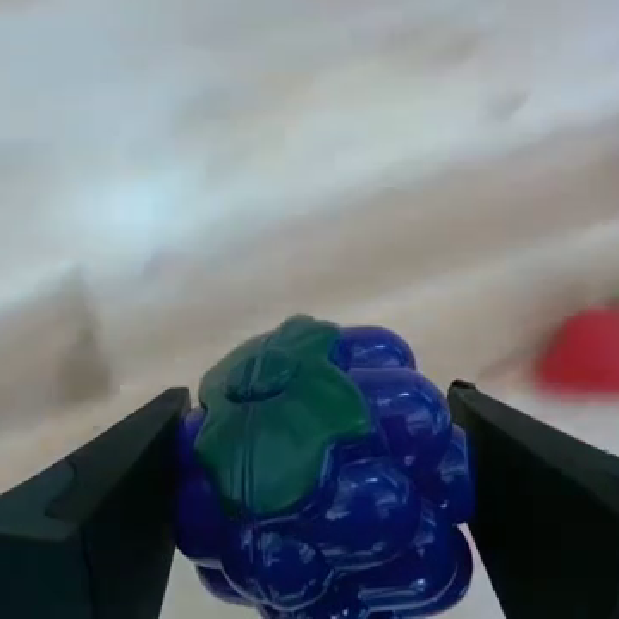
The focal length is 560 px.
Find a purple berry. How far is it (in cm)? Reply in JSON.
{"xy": [327, 468], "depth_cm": 7.3}
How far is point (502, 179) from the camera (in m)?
0.195
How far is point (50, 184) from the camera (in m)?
0.175
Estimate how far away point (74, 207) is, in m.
0.176
